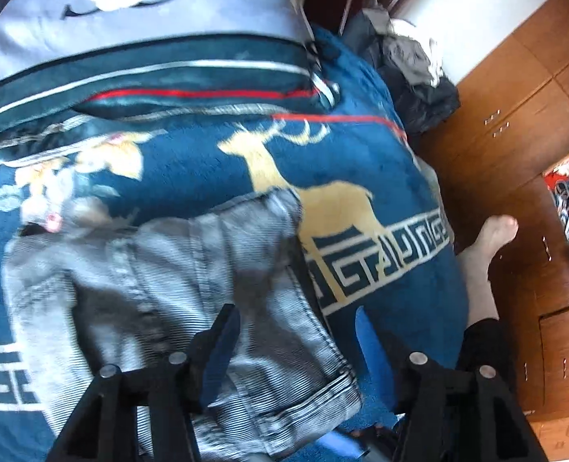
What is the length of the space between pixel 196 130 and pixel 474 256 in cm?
53.6

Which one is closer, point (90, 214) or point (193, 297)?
point (193, 297)

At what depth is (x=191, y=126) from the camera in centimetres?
25.1

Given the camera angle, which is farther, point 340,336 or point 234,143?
point 234,143

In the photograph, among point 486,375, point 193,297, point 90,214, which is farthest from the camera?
point 90,214

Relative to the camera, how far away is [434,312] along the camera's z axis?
27.7 centimetres

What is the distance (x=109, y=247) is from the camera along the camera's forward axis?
0.128 meters

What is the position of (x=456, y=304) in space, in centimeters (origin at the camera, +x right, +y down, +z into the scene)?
(26.4, 11.1, 30.7)

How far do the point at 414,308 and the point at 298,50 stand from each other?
1.229 ft

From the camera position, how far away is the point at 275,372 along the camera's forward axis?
0.377ft

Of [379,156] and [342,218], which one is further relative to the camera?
[379,156]

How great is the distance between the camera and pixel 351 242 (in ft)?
0.885

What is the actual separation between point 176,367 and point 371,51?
0.659 m

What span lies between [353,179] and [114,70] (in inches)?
13.12

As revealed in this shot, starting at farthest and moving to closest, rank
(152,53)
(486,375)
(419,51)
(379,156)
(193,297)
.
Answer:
1. (419,51)
2. (379,156)
3. (152,53)
4. (193,297)
5. (486,375)

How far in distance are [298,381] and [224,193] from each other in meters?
0.182

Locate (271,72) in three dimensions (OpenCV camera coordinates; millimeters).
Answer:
(-19, -203, 273)

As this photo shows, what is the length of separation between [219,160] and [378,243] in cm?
20.4

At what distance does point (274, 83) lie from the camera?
0.926 ft

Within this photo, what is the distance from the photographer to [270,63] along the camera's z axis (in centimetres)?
26.6

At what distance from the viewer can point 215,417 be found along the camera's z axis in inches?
3.69

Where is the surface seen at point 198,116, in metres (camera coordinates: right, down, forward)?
(-0.099, -0.132, 0.256)

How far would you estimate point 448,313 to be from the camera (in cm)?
28.8
